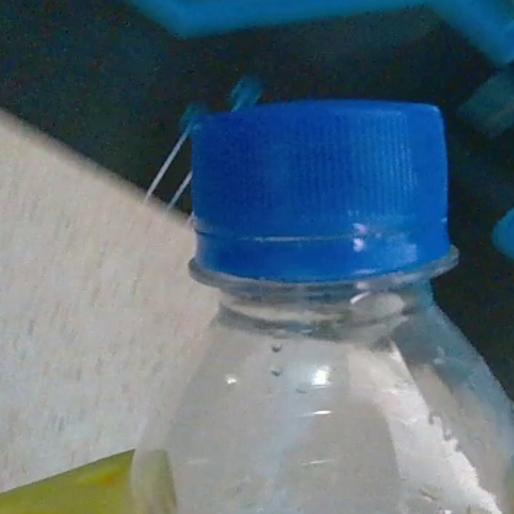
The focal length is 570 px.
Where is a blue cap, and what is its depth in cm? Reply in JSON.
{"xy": [317, 190], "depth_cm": 7.1}
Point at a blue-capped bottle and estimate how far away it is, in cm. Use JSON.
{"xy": [336, 469], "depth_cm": 7.1}
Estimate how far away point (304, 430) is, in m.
0.073
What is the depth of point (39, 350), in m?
0.330
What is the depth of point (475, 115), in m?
0.364
